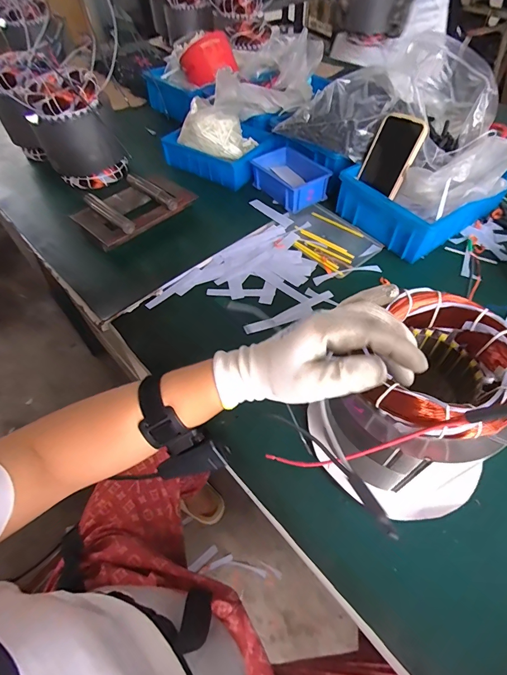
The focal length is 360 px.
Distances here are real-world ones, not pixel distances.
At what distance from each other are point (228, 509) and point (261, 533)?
0.385 ft

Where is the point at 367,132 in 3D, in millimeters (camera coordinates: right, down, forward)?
(198, -357, 619)

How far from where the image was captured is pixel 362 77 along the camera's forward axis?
65.9 centimetres

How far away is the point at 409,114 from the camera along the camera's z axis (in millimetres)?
580

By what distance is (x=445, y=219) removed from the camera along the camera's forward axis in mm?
561

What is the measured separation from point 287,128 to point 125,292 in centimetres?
43.5

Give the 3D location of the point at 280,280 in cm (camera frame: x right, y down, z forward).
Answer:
(4.4, -9.5, 59.3)

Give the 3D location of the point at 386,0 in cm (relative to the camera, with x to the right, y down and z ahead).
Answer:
(40.2, -102.3, 107.9)

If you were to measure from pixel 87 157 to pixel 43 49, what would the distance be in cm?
22.4

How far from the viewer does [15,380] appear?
4.891ft

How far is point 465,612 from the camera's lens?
336 millimetres

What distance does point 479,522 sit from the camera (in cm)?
37.0

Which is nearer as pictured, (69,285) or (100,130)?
(69,285)

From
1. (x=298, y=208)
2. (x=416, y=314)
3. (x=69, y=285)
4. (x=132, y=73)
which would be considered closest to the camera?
(x=416, y=314)

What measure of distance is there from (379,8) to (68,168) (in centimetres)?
106.8

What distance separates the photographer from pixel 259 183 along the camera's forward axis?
2.426ft

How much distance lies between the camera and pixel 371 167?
25.15 inches

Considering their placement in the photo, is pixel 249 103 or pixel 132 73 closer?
pixel 249 103

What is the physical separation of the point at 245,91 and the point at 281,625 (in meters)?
1.284

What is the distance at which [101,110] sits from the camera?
28.10 inches

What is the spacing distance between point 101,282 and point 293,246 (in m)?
0.338

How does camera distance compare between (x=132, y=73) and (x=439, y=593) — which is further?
(x=132, y=73)

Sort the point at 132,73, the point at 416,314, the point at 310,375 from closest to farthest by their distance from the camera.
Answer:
1. the point at 310,375
2. the point at 416,314
3. the point at 132,73
